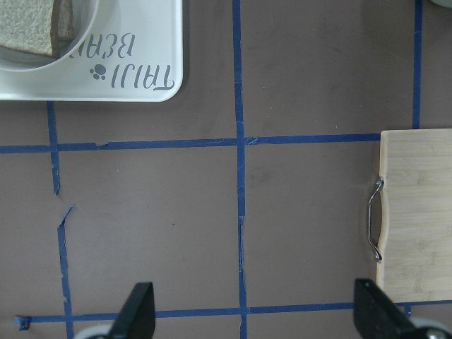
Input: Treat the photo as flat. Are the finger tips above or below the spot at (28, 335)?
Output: above
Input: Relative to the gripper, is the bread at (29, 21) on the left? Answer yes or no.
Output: yes
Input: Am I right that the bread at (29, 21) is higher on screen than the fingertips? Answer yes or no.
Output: yes
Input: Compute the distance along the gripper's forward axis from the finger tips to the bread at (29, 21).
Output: 240 millimetres
